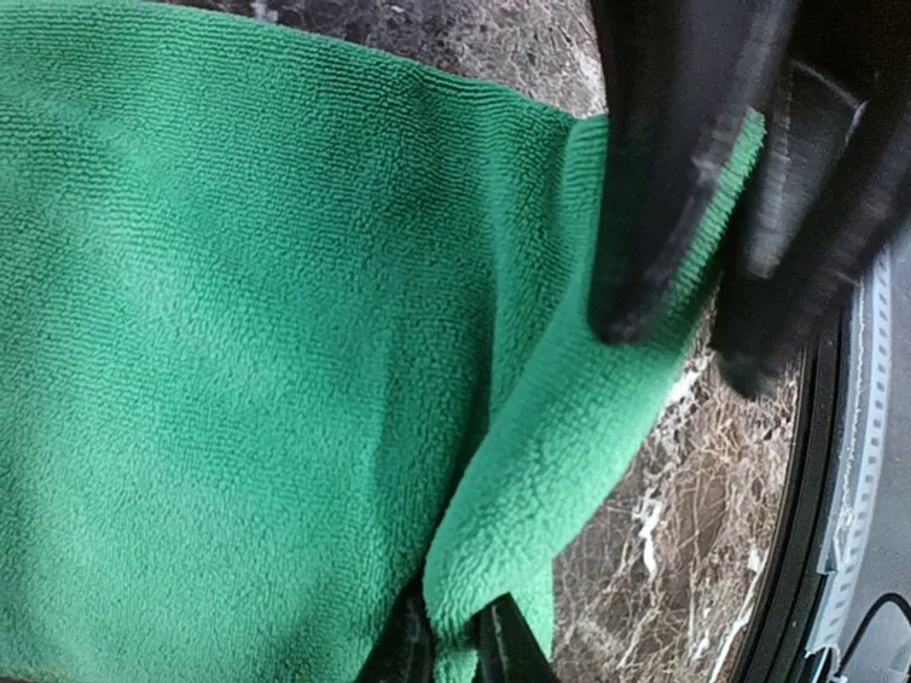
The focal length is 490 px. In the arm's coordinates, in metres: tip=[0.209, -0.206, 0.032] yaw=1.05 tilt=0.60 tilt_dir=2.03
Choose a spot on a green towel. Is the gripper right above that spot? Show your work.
Green towel: at (295, 255)
Spot straight below the gripper: (440, 585)
Offset right in the picture ≈ -0.030 m
Offset up in the picture ≈ 0.072 m
Picture right, in the arm's axes = (cos(yaw), sin(yaw)) = (cos(1.05), sin(1.05)) = (0.498, 0.867)
Picture up, in the arm's axes = (-sin(yaw), cos(yaw)) = (-0.867, 0.498)
Move = offset right × picture right + offset up × picture up = -0.030 × (0.498, 0.867) + 0.072 × (-0.867, 0.498) = (-0.077, 0.010) m
Goal = tip + move = (0.209, -0.206) + (-0.077, 0.010) = (0.132, -0.196) m
Distance to move = √((-0.077)² + 0.010²) = 0.078 m
Lined up (within 0.02 m)? 0.078 ≥ 0.02, so no
